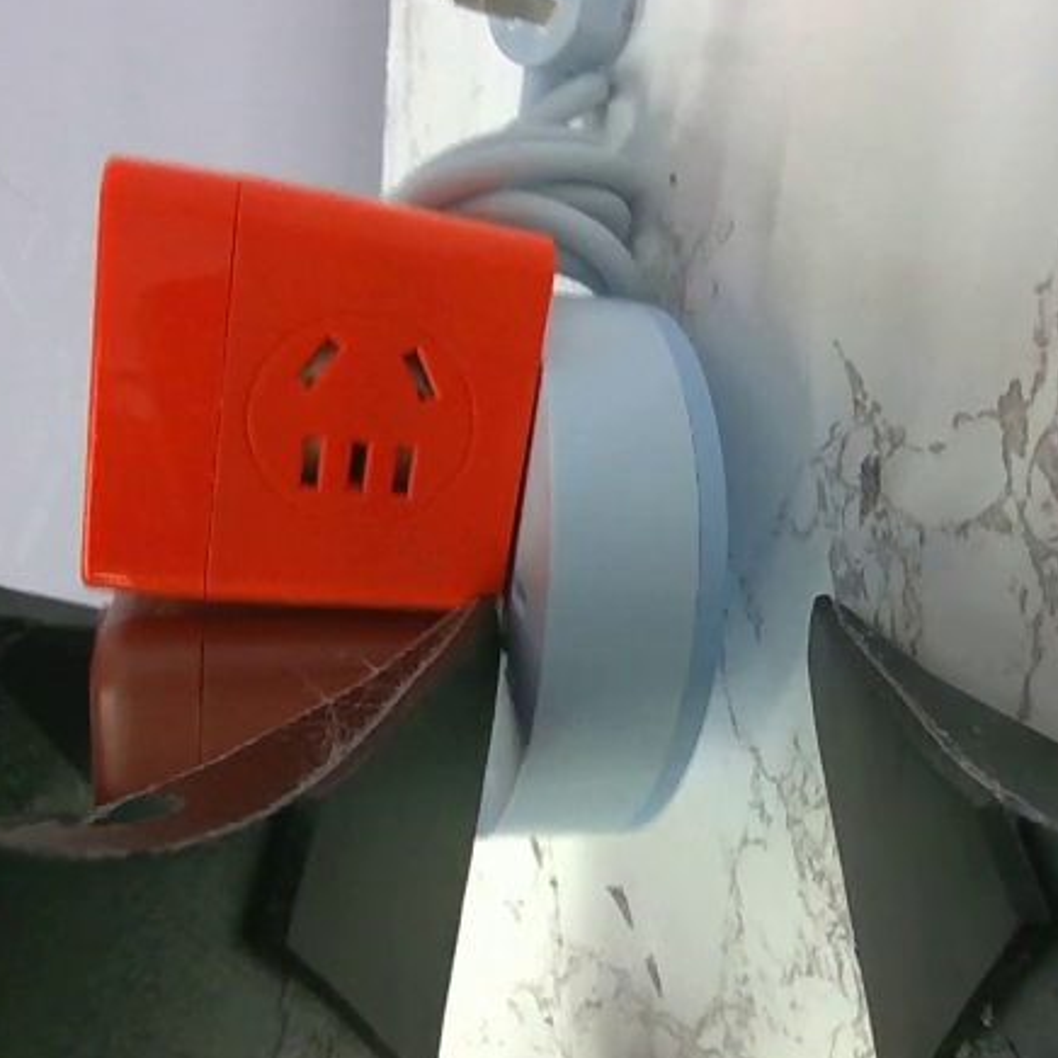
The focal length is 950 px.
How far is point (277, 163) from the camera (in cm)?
49.6
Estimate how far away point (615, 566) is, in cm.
14.0
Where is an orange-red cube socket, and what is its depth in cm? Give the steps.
Position in the image: (316, 360)
Opposite edges: (93, 371), (529, 425)
Size in the image = √((529 - 93)² + (425 - 371)²) = 439 px
True size ≈ 6.0 cm
Distance from the camera = focal length × true size / size in the image = 950 × 6.0 / 439 = 13.0 cm
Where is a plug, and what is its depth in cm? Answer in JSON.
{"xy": [559, 1], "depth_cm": 21.9}
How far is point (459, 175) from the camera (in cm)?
18.0
